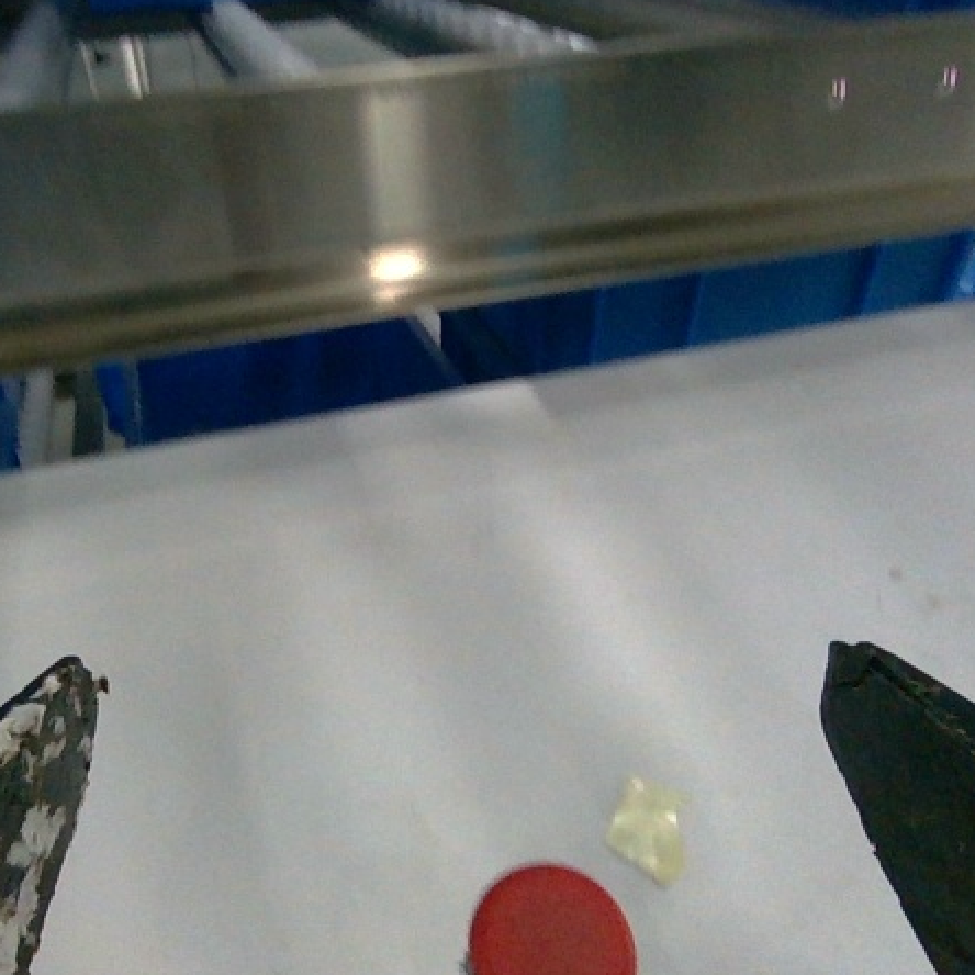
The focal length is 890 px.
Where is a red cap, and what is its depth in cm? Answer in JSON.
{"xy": [550, 929], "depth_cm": 20.2}
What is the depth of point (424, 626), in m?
0.362
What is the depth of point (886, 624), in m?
0.362
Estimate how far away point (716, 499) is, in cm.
41.5
